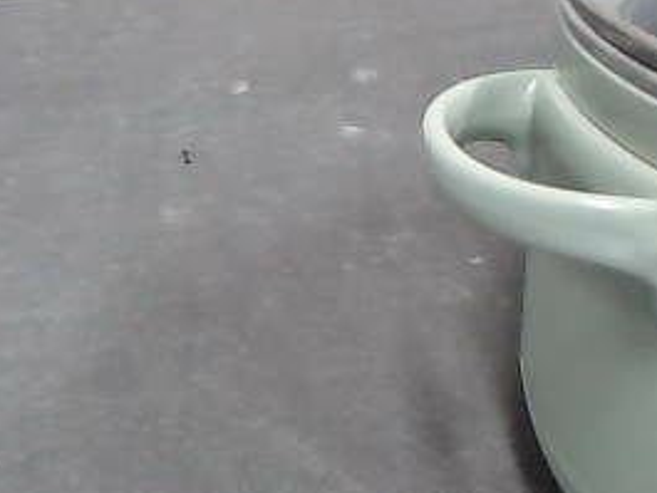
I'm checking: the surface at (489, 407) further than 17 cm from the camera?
Yes.

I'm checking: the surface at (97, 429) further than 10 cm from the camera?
Yes.

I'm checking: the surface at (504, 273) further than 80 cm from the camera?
No.

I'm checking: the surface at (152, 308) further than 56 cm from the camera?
No.

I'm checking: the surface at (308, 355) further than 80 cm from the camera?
No.

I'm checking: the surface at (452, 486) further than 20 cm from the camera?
Yes.

